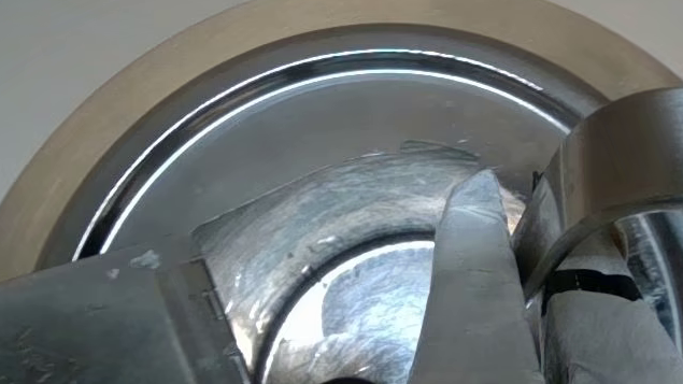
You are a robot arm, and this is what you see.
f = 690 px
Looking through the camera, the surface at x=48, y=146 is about 27.8cm away.
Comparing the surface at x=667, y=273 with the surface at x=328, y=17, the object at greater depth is the surface at x=328, y=17.
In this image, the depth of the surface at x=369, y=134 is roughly 26.4cm.
